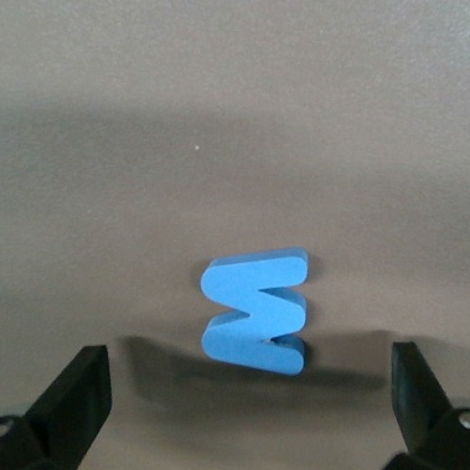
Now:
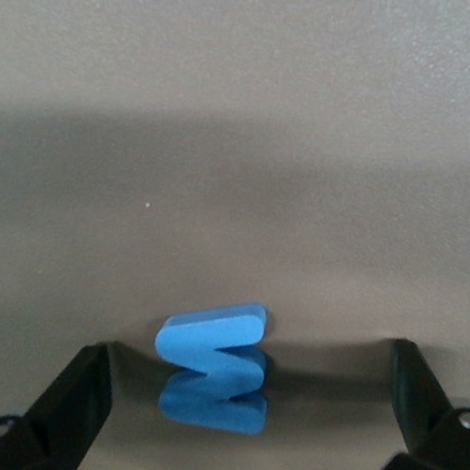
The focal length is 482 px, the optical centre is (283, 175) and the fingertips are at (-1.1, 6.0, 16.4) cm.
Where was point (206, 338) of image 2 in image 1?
[250, 278]
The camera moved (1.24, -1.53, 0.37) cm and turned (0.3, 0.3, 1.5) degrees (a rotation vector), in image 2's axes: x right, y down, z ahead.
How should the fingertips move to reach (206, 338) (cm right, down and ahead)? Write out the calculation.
Match in image 1: (250, 278)
Lens distortion: small
With the camera's turn undone = (250, 278) rotated by (-0.3, -0.3, -1.5) degrees = (250, 282)
Shift in y = 282 - 338 = -56 px
Pixels from centre = 282 - 175 = 107 px
Depth = (focal length * move down - pixels from centre * move ahead) / shift = (482 * (-1.53) - 107 * 0.37) / (-56) = (-737.46 - 39.59) / (-56) = -777.05 / (-56) = 13.9 cm
Right of the camera = (x - centre x) * depth / focal length = (206 - 283) * 13.9 / 482 = -2.2 cm
Down from the camera = (y - centre y) * depth / focal length = (338 - 175) * 13.9 / 482 = 4.7 cm
Offset = (right, down, depth) - fingertips = (-2.2, 4.7, 13.9) - (-1.1, 6.0, 16.4) = (-1.1, -1.3, -2.5) cm
If I closed now, would that point be between the fingertips? maybe
